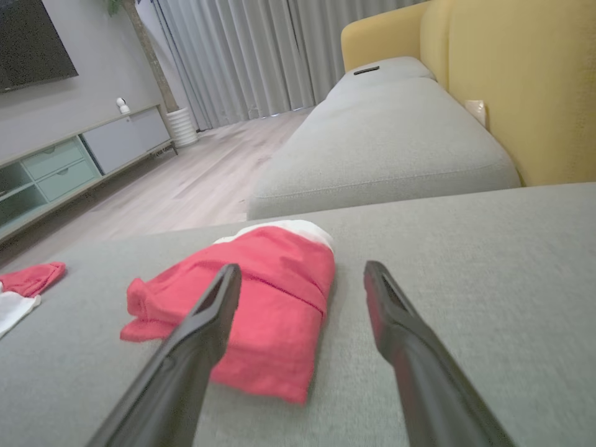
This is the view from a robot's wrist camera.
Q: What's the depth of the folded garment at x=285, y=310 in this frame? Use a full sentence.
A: The estimated depth of the folded garment at x=285, y=310 from the camera is 23cm.
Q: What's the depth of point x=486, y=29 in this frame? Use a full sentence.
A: The estimated depth of point x=486, y=29 from the camera is 79cm.
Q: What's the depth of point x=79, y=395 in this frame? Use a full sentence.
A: The estimated depth of point x=79, y=395 from the camera is 25cm.
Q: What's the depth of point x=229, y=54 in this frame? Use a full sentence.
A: The estimated depth of point x=229, y=54 from the camera is 373cm.
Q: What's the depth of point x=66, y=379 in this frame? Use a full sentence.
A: The estimated depth of point x=66, y=379 from the camera is 27cm.
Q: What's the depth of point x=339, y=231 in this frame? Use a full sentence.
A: The estimated depth of point x=339, y=231 from the camera is 38cm.
